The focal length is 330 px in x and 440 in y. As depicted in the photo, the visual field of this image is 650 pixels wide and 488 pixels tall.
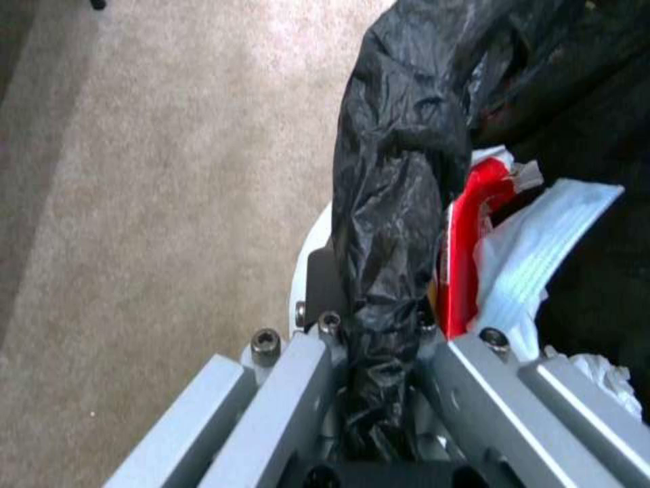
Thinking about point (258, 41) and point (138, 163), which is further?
point (258, 41)

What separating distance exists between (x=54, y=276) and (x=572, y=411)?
0.632m

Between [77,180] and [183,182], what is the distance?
174 millimetres

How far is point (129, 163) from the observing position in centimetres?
56.9

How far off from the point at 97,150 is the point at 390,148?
637mm

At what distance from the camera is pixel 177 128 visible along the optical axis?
1.962 ft

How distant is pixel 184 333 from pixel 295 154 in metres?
0.292

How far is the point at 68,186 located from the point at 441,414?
0.656m

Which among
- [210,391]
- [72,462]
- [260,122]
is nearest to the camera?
[210,391]

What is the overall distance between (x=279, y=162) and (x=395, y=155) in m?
0.511

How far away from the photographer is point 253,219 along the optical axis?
21.80 inches

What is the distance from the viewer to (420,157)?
9.9cm

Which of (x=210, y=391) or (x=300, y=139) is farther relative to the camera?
(x=300, y=139)

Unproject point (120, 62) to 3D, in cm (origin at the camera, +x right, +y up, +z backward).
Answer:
(-39.4, 26.5, -63.5)

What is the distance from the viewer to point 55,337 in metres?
0.473

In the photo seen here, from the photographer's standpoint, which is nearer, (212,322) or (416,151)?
(416,151)

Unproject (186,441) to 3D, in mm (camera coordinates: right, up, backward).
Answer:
(-28, -30, -67)

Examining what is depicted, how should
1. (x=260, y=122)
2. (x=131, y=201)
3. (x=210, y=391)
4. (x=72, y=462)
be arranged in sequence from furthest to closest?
(x=260, y=122)
(x=131, y=201)
(x=72, y=462)
(x=210, y=391)

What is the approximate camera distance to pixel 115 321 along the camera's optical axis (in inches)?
19.16

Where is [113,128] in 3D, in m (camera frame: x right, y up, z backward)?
(-0.378, 0.156, -0.587)

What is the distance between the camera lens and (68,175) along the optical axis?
55.3 cm

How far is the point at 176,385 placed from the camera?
0.465 metres

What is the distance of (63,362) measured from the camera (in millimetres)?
464
